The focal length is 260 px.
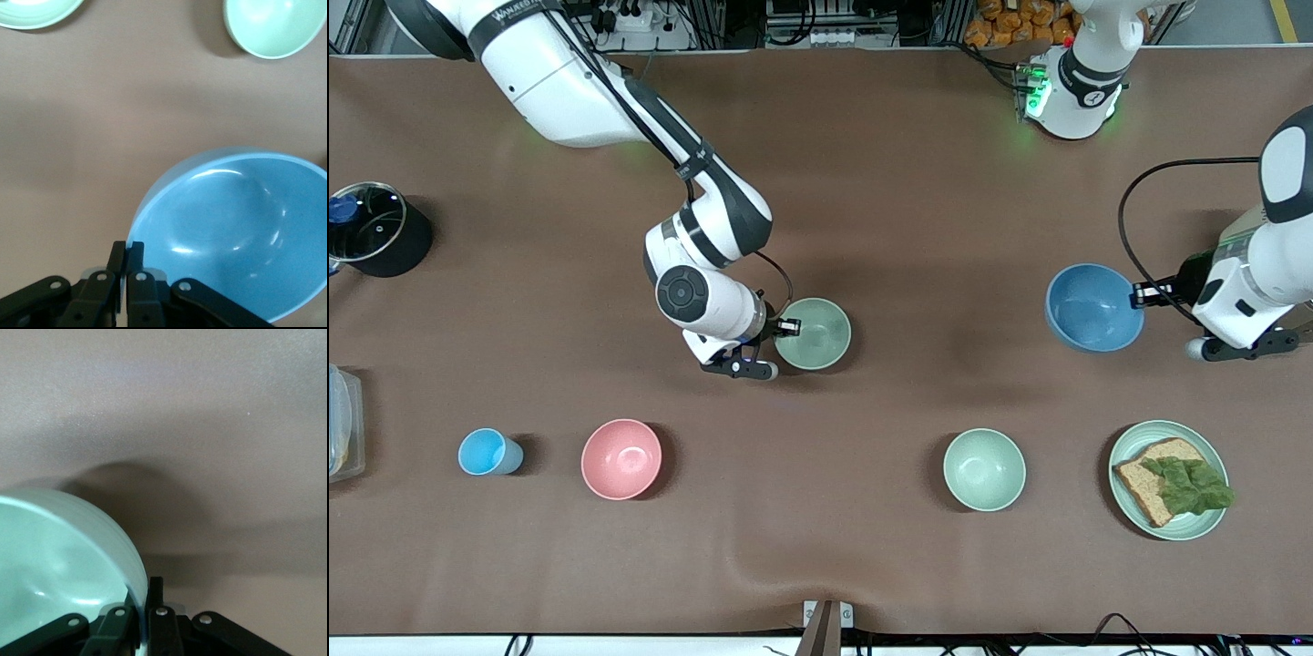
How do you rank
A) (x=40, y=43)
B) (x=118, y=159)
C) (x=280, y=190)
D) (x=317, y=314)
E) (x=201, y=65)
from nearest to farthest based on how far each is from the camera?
(x=280, y=190)
(x=40, y=43)
(x=201, y=65)
(x=118, y=159)
(x=317, y=314)

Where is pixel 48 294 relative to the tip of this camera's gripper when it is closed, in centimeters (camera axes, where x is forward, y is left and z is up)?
(-6.2, 2.3, 1.2)

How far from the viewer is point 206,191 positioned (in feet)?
0.649

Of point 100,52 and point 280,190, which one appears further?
point 100,52

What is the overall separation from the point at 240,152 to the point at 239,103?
310mm

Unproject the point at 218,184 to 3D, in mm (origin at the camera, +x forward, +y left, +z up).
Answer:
(196, -40, -16)

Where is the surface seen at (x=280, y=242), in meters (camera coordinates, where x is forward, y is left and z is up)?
(0.201, -0.086, -0.059)

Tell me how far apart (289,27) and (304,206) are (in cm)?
30.3

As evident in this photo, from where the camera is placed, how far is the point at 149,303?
3.62 inches

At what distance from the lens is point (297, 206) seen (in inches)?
7.27

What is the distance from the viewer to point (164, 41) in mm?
370

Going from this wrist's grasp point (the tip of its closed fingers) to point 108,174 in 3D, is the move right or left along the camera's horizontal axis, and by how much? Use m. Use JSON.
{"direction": "left", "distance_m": 0.068}

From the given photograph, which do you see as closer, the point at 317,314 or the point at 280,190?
the point at 280,190

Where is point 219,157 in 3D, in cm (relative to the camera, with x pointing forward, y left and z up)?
(13.8, -2.9, 0.3)

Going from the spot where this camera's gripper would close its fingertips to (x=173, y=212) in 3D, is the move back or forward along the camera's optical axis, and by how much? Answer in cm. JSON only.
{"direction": "forward", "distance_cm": 3.8}

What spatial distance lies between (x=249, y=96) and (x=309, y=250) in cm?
29.3

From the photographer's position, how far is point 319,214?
0.172 m

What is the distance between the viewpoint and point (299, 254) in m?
0.189

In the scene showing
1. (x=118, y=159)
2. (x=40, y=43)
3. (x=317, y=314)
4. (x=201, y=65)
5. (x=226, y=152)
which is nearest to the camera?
(x=226, y=152)

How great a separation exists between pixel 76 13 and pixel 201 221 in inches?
12.09

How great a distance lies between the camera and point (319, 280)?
176 millimetres

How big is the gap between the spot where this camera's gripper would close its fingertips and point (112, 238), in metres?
0.323

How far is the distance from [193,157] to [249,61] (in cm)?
30.7

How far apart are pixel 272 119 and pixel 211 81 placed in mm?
126

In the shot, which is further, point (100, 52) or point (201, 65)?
point (201, 65)

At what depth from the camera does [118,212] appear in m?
0.453

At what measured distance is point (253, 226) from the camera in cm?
20.8
